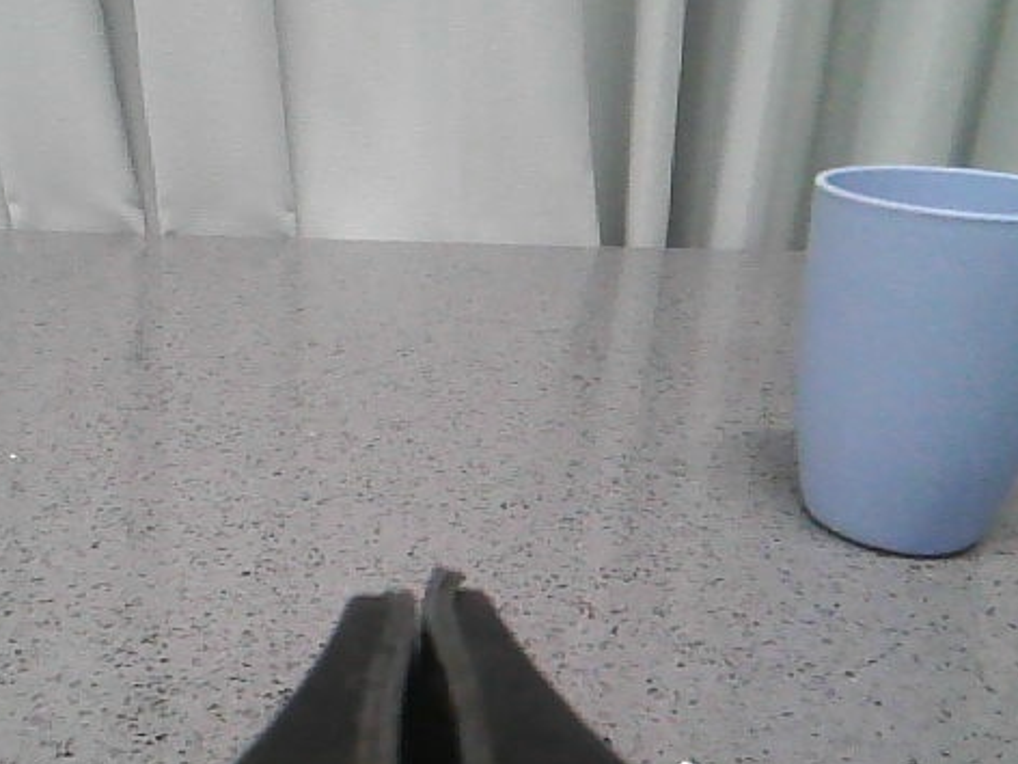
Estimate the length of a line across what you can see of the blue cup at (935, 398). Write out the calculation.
Real span ≈ 12.0 cm
Endpoints: (916, 555), (965, 169)
Span in pixels = √((965 - 916)² + (555 - 169)²) = 389 px
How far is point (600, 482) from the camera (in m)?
0.361
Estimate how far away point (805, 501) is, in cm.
34.4
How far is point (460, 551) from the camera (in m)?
0.316
